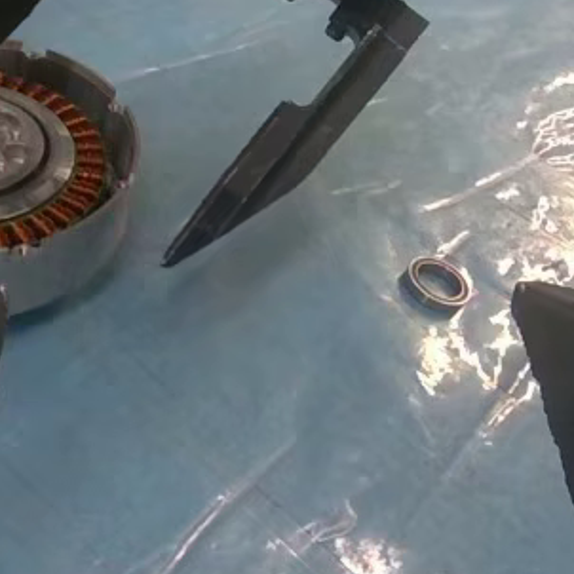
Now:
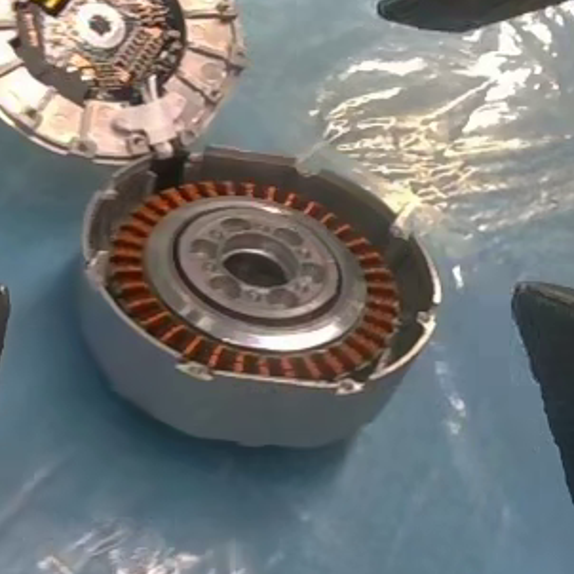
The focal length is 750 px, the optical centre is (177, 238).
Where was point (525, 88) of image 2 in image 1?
out of view
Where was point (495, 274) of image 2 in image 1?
out of view
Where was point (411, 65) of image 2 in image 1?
out of view
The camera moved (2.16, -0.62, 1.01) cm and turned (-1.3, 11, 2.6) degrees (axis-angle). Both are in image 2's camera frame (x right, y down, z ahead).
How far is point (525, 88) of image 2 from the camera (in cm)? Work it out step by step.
Same point in image 1: out of view, so can't triangulate
Depth by eye ≈ 42.3 cm
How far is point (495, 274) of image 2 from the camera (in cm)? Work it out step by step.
Same point in image 1: out of view, so can't triangulate
Depth by eye ≈ 29.5 cm
